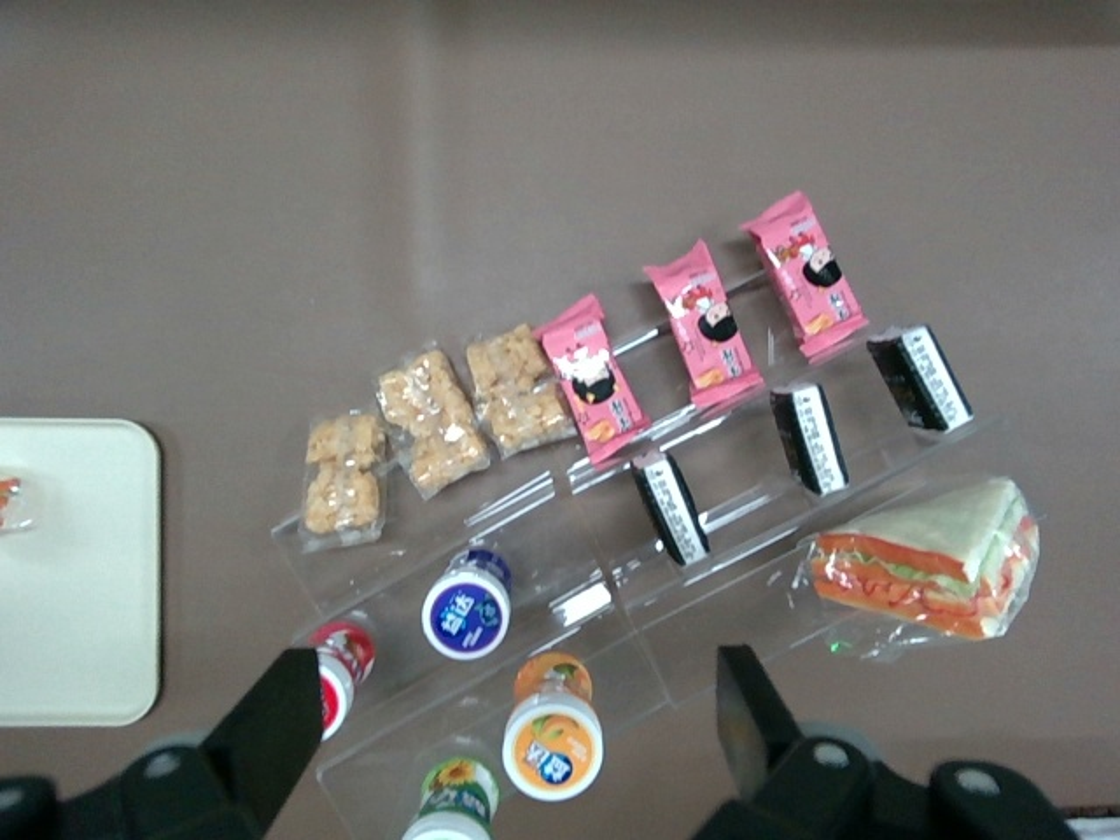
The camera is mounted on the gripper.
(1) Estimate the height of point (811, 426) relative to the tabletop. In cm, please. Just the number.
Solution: 14.1
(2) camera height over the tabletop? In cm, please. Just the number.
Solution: 59.3
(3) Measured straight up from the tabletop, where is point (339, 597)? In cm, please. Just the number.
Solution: 0.0
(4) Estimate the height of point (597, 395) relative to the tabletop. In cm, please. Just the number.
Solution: 6.4
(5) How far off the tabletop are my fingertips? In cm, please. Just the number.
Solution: 43.9
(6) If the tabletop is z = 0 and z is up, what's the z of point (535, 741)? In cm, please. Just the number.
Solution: 23.1
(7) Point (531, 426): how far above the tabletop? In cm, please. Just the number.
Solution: 5.7
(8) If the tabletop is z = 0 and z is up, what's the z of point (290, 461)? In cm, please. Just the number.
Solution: 0.0
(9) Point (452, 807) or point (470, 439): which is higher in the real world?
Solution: point (452, 807)
